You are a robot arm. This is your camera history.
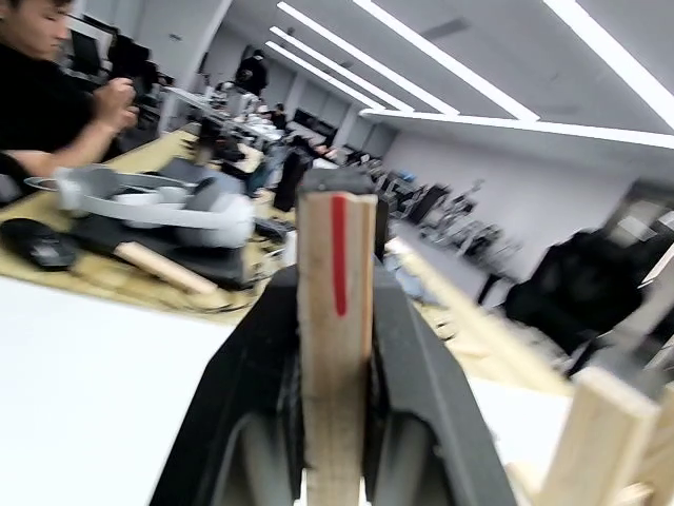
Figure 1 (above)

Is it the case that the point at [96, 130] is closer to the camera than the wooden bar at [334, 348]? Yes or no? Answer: No
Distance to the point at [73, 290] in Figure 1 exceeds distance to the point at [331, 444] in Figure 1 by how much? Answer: 33.1 cm
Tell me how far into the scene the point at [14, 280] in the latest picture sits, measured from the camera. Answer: 36.5 cm
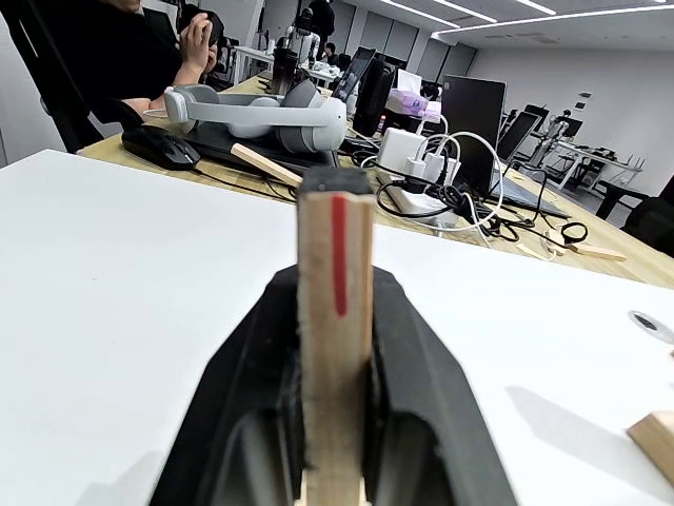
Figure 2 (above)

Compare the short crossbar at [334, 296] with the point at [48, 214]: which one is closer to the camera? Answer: The short crossbar at [334, 296]
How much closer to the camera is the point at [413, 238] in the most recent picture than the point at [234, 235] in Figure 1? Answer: 9.9 cm
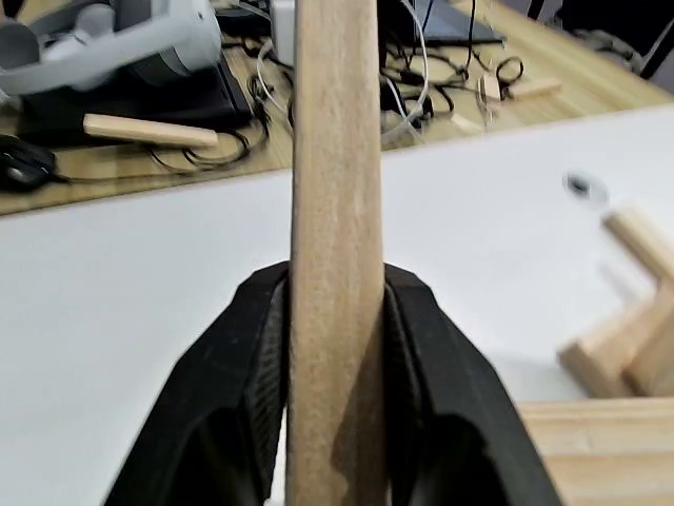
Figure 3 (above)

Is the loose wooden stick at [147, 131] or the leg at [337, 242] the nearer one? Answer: The leg
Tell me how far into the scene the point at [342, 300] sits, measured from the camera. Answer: 7.7 cm
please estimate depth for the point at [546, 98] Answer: 61.5 cm
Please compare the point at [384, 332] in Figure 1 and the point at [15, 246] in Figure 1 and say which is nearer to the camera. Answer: The point at [384, 332] in Figure 1
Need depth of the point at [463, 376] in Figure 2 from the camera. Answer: 5.7 cm
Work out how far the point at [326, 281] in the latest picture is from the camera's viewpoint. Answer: 7.8 cm
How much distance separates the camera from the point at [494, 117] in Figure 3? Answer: 55.3 cm
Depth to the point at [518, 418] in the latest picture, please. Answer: 5.2 cm
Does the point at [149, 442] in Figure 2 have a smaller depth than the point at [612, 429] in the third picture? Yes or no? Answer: No
